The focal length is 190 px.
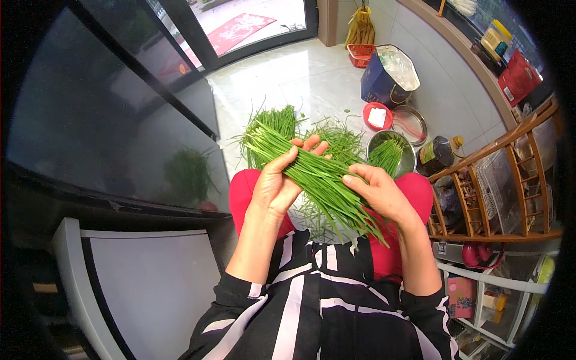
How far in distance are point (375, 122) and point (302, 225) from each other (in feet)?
2.228

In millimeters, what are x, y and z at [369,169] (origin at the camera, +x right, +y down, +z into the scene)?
(132, -17, 277)

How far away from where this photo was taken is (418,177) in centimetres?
38.9

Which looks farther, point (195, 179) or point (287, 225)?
point (195, 179)

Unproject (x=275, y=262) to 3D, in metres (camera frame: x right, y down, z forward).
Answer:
(-0.028, 0.199, 0.416)

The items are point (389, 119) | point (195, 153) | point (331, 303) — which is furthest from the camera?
point (195, 153)

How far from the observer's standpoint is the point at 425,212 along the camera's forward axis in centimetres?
35.3

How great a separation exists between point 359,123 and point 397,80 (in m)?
0.340

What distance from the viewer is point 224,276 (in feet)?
0.962

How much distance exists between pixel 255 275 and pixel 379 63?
997 millimetres

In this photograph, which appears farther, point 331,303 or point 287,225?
point 287,225

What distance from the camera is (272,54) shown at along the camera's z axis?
3.888 feet

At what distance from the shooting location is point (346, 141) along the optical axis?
91.8cm

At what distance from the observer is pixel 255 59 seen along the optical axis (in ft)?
3.893

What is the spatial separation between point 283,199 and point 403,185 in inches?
12.41

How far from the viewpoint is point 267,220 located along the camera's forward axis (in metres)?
0.292

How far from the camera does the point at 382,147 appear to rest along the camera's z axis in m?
0.849

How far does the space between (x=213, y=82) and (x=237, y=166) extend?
2.403ft

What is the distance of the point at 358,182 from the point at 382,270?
27.4 centimetres

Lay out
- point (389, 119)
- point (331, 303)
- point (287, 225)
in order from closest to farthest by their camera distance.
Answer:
point (331, 303)
point (287, 225)
point (389, 119)

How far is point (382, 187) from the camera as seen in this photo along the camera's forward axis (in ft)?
0.828

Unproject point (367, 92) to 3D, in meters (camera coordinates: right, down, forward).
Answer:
(0.458, -0.497, 0.899)
